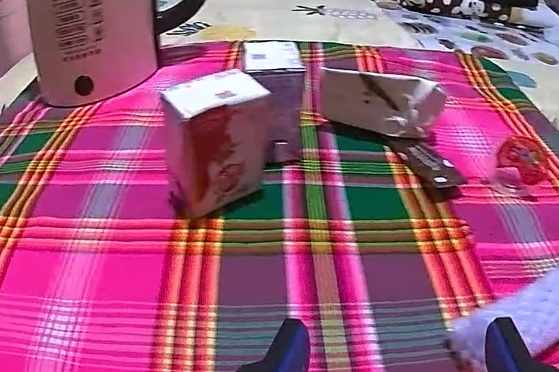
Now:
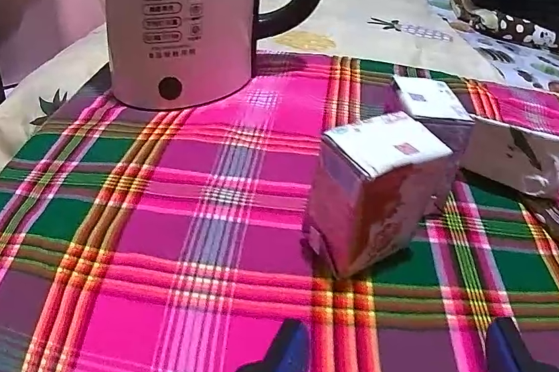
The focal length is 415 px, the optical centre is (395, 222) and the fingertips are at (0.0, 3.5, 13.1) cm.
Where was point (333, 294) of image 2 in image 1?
[188, 230]
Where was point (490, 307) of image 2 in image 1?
[332, 234]
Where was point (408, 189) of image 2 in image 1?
[236, 130]
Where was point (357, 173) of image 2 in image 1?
[177, 118]
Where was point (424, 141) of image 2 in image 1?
[246, 88]
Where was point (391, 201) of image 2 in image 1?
[223, 143]
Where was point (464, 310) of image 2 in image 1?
[305, 237]
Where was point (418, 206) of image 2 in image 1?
[258, 148]
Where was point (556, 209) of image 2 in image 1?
[419, 147]
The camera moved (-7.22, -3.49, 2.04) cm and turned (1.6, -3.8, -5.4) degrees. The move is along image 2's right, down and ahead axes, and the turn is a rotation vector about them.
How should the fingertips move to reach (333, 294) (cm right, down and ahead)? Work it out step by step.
Same point in image 1: (188, 230)
Lens distortion: too large to triangulate
Estimated depth ≈ 20.0 cm
Right of the camera = (x - centre x) * depth / focal length = (333 - 395) * 20.0 / 415 = -3.0 cm
Down from the camera = (y - centre y) * depth / focal length = (294 - 222) * 20.0 / 415 = 3.5 cm
From the fingertips = (right, down, depth) - fingertips = (-3.0, 3.5, 20.0) - (0.0, 3.5, 13.1) = (-3.0, 0.0, 6.9) cm
Between the fingers? no
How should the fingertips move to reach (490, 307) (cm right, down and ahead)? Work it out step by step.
Same point in image 1: (332, 234)
Lens distortion: small
Without the rotation = (332, 234) rotated by (-1.6, 3.8, 5.4) degrees = (358, 241)
Shift in x = 358 - 490 = -132 px
Pixels from centre = 358 - 395 = -37 px
Depth = (focal length * move right - pixels from centre * move ahead) / shift = (415 * (-7.22) - (-37) * 2.04) / (-132) = (-2996.3 - (-75.48)) / (-132) = -2920.82 / (-132) = 22.1 cm
Right of the camera ≈ 5.2 cm
Down from the camera ≈ 4.7 cm
From the fingertips = (right, down, depth) - fingertips = (5.2, 4.7, 22.1) - (0.0, 3.5, 13.1) = (5.2, 1.2, 9.0) cm
Between the fingers? no
